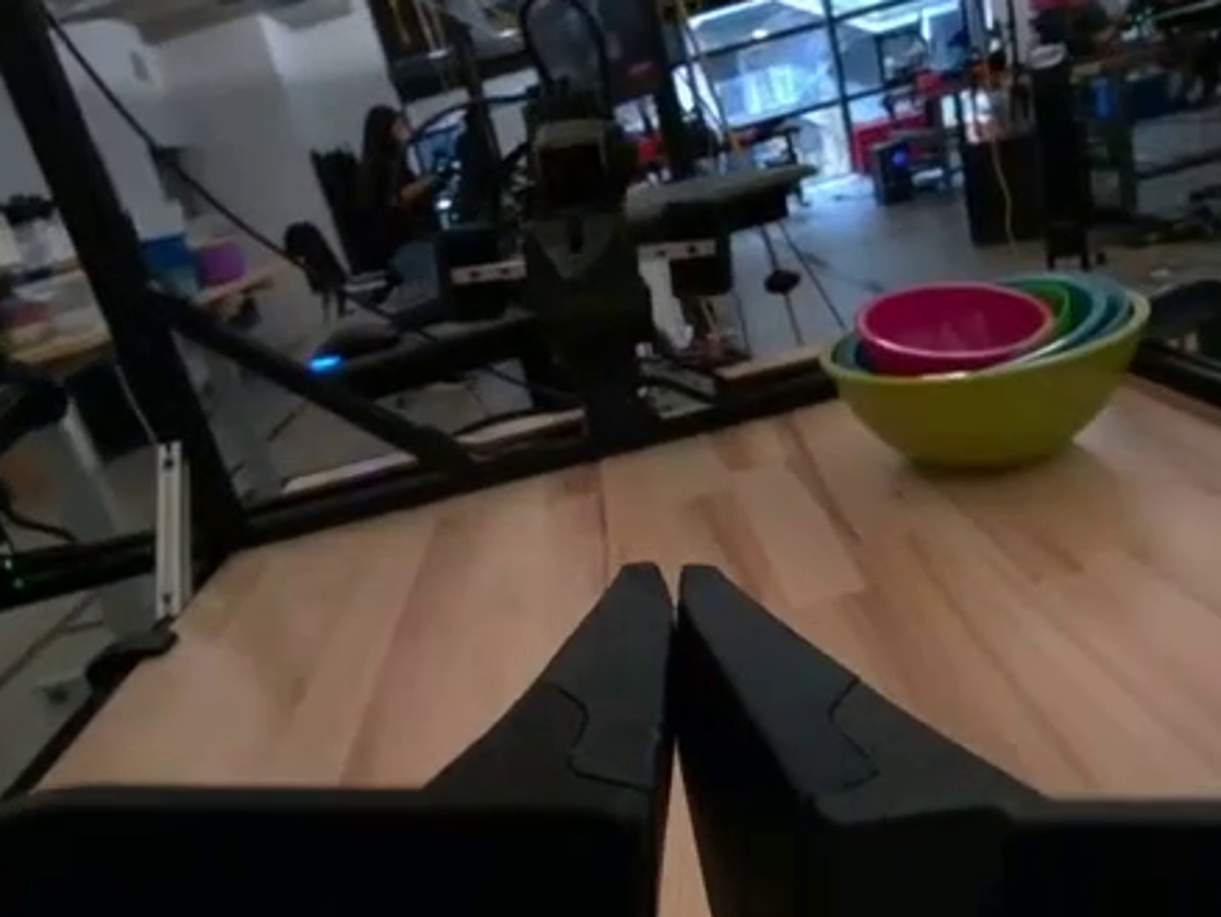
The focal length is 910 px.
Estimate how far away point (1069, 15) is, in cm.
418.5
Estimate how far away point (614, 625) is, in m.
0.086
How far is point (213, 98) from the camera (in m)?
4.455
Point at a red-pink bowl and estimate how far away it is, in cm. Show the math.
Pixel: (954, 319)
Edge pixels: (857, 328), (1052, 328)
Size in the image = 1052 - 857 = 195 px
True size ≈ 11.6 cm
Depth = focal length × true size / size in the image = 910 × 11.6 / 195 = 54.1 cm
